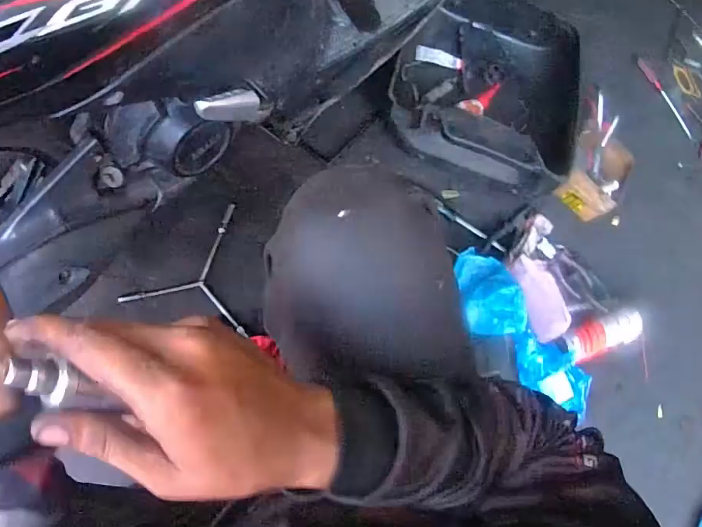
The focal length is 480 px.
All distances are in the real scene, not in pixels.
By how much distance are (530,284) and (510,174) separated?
18.8 cm

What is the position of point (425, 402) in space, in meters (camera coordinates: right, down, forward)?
(0.046, 0.080, 0.268)

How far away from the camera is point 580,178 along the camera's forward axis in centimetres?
81.8

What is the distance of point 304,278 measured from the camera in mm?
297

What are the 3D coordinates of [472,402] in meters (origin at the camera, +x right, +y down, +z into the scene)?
(0.082, 0.089, 0.297)

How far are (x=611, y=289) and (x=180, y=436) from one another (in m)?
0.901

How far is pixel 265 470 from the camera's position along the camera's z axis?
201 mm

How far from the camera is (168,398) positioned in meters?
0.164

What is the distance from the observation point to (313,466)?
219 mm

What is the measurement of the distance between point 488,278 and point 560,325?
169 millimetres

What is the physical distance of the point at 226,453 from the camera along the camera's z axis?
0.597 feet

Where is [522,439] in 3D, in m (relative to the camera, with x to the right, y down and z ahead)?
(0.123, 0.118, 0.298)

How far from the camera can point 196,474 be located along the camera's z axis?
177 mm

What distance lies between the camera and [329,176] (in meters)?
0.308

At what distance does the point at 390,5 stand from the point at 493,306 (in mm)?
489

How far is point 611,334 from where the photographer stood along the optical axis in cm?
78.7
